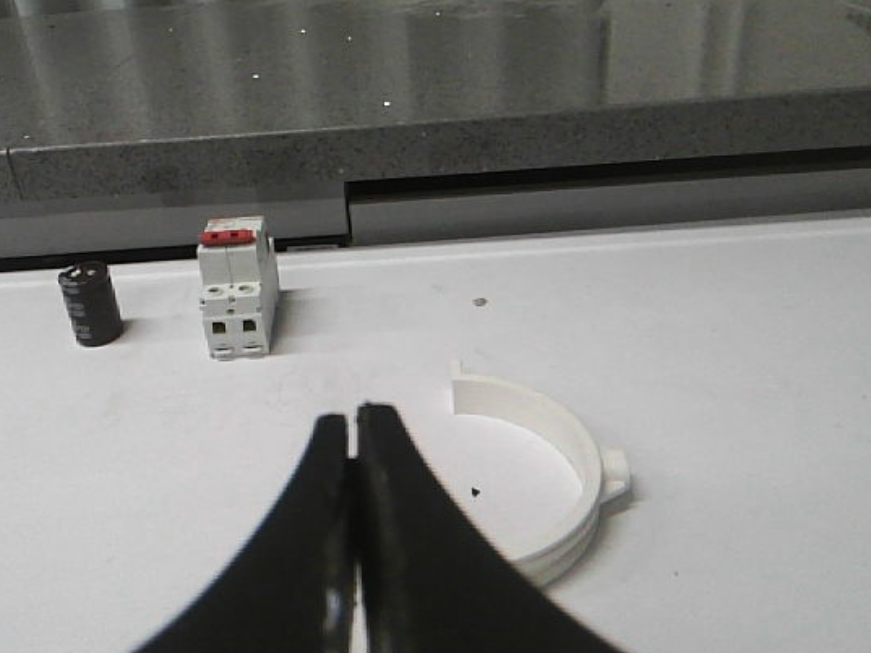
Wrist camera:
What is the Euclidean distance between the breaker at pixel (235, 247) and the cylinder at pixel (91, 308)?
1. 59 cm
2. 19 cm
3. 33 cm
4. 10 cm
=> 4.
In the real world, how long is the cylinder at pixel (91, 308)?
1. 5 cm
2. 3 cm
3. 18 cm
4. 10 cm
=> 1.
